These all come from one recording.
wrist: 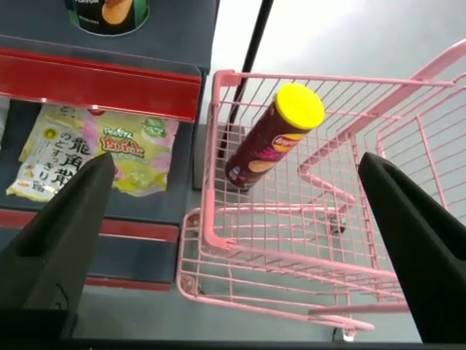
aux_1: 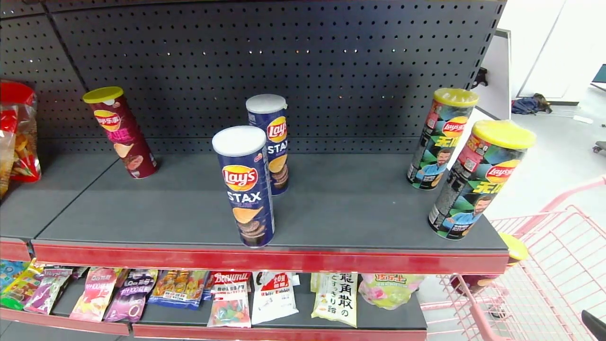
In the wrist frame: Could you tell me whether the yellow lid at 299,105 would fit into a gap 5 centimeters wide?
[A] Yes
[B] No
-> [B] No
